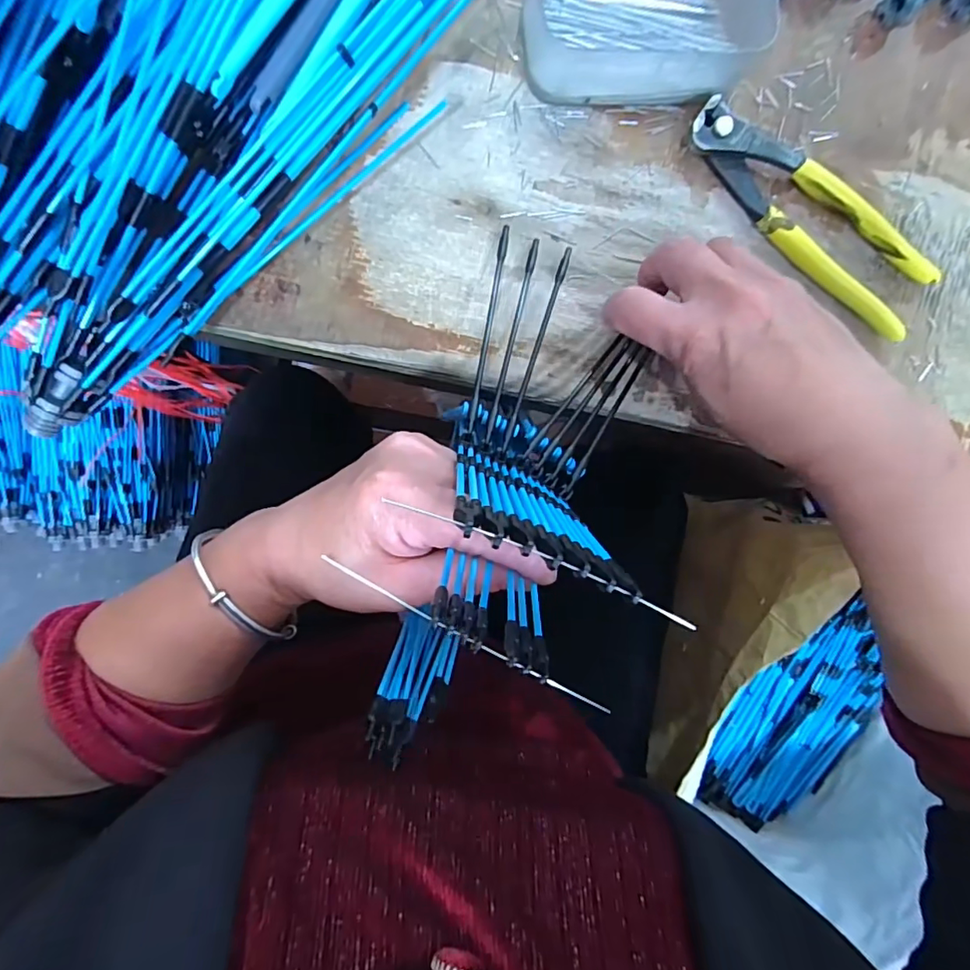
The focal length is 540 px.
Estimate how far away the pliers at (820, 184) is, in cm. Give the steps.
Opposite edges: (708, 99), (926, 286)
Actual size across the view ≈ 15.8 cm
Apparent size = √((926 − 708)² + (286 − 99)²) = 287 px
Depth = focal length × actual size / apparent size = 540 × 15.8 / 287 = 29.7 cm
